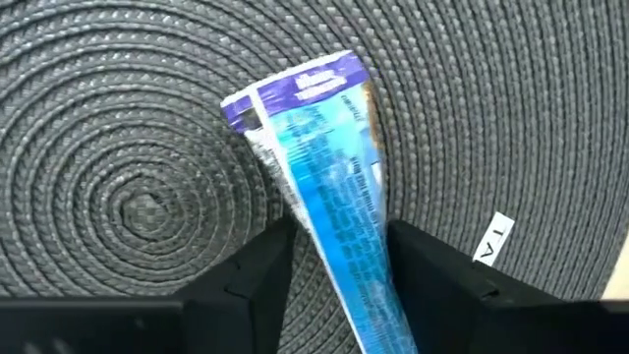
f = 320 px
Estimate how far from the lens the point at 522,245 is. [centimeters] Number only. 12.0
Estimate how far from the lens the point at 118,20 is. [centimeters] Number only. 8.4
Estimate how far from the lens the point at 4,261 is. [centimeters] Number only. 9.2
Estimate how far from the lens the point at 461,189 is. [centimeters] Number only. 11.1
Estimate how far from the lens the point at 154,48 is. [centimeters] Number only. 8.6
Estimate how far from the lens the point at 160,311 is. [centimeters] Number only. 3.3
